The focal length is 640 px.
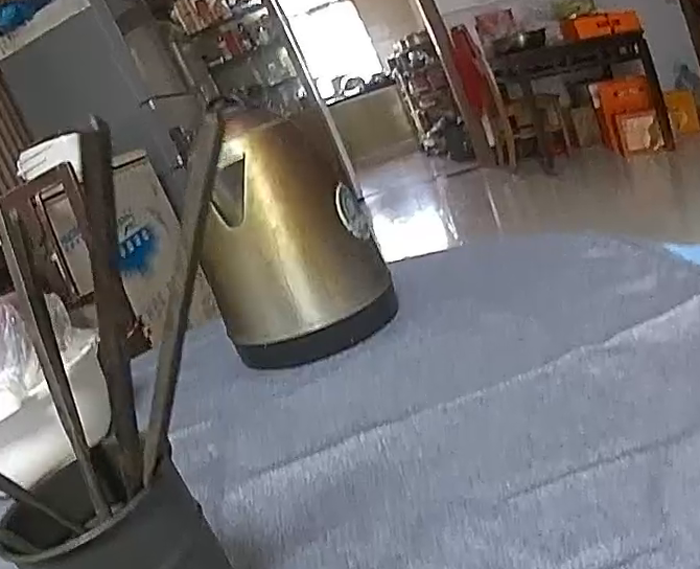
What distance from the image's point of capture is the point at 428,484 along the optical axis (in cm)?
32.8

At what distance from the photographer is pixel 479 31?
4173mm

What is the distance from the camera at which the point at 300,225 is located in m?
0.523

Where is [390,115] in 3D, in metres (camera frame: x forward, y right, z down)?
(4.853, 0.337, -1.312)

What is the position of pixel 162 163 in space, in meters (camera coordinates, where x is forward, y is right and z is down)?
(2.826, -0.818, -0.578)

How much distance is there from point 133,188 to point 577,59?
288.3cm

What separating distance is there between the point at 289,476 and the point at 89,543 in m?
0.199

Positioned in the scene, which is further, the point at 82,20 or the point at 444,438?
the point at 82,20

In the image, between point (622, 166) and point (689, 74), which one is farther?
point (689, 74)

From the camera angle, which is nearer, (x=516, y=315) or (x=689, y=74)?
(x=516, y=315)

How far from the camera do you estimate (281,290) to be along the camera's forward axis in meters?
0.527

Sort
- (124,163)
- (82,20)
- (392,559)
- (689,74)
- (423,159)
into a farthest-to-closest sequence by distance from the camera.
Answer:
1. (423,159)
2. (689,74)
3. (82,20)
4. (124,163)
5. (392,559)

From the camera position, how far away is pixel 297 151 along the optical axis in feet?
1.747

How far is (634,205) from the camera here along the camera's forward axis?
2754mm

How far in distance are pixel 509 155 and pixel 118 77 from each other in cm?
265.2

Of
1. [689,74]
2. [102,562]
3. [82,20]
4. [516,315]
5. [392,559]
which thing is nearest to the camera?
[102,562]

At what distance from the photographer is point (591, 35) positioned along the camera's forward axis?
3.579 metres

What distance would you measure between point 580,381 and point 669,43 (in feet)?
15.582

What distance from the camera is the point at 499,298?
0.540 m

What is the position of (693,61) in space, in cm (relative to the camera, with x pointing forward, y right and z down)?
(410.7, 254.6, -181.6)

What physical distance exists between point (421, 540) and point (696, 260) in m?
0.360

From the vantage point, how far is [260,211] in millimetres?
515

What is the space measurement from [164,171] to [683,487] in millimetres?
2801
